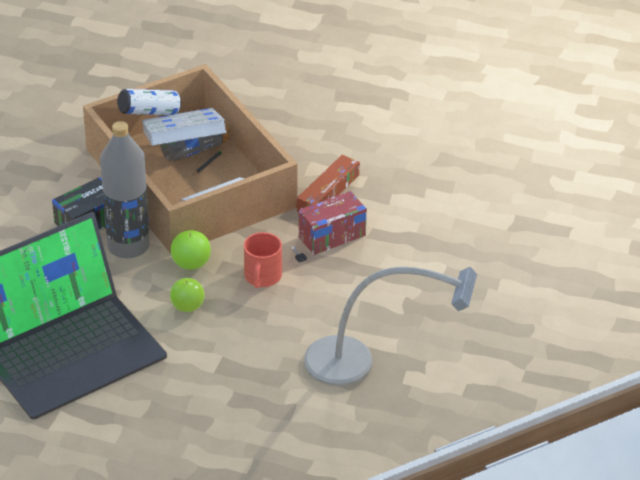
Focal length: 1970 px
Query: depth of the box at (330, 182)
Result: Maybe 4.16m.
Query: Give an estimate of the distance between the book at (183, 126) and the box at (330, 182).
Result: It's about 0.34m.
Query: how far is it the spot at (232, 470) to the laptop at (65, 320)
Result: Estimated: 0.51m.
Query: How far is the book at (183, 126) from me, looking through this camera?
Result: About 4.05m.
Query: Find the depth of the laptop at (65, 320).
Result: Looks like 3.88m.
Query: the depth at the spot at (232, 470)?
Result: The depth is 3.61m.
Query: What's the depth to the spot at (17, 294)?
Result: I'd say 3.81m.
Query: how far between the spot at (281, 273) and the spot at (17, 294)
Result: Estimated: 0.54m.
